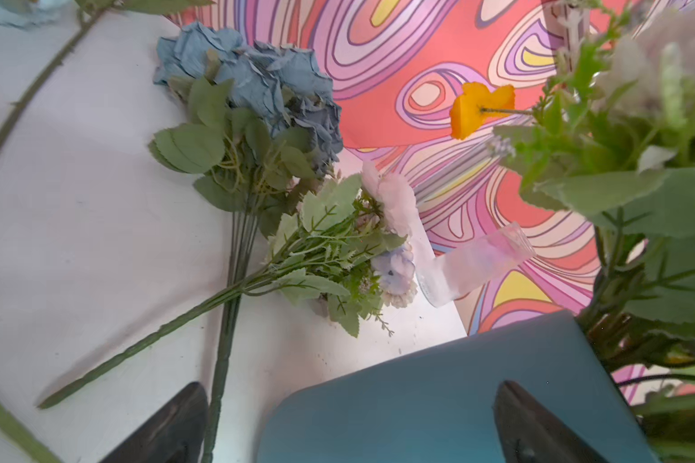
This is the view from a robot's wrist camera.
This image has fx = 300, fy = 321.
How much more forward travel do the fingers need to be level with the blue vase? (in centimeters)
3.4 cm
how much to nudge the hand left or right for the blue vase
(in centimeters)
Right 2.1 cm
